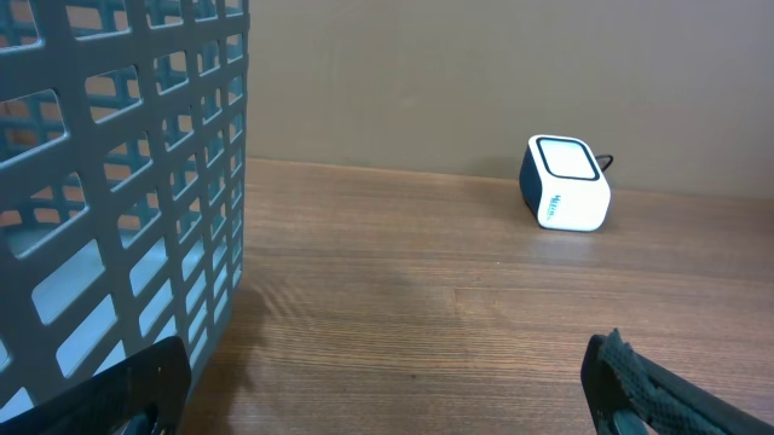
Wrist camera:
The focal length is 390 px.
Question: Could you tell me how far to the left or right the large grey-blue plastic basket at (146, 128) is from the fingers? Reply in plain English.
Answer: 8.4 centimeters left to line up with the large grey-blue plastic basket.

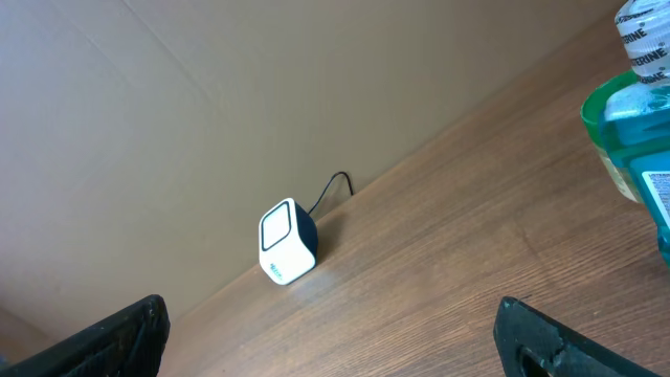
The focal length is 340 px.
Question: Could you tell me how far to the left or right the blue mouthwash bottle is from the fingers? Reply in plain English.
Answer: 13.8 centimeters right to line up with the blue mouthwash bottle.

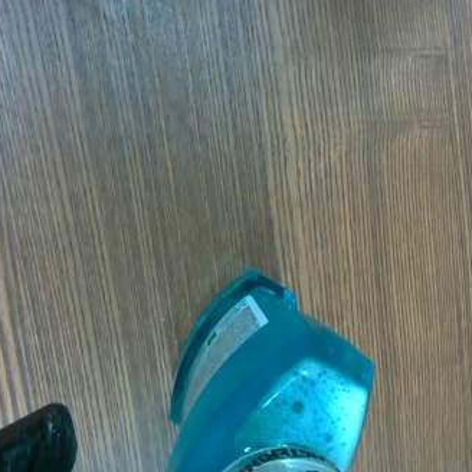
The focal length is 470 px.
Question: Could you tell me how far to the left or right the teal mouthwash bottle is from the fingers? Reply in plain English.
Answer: 0.6 centimeters left to line up with the teal mouthwash bottle.

